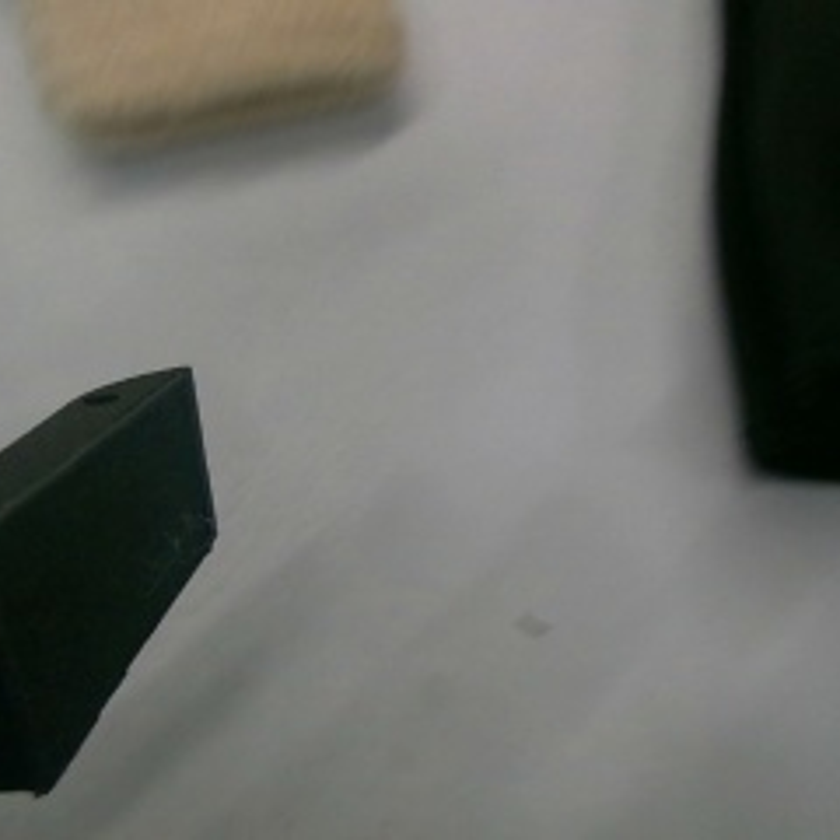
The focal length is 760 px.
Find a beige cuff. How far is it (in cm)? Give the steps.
Location: (208, 57)
Opposite edges: (33, 75), (397, 75)
Size in pixels = 397 - 33 = 364 px
True size: about 6.8 cm
Distance = focal length * true size / size in pixels = 760 * 6.8 / 364 = 14.2 cm
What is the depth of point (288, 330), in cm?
14.4
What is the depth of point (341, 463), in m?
0.134
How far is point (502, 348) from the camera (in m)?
0.147
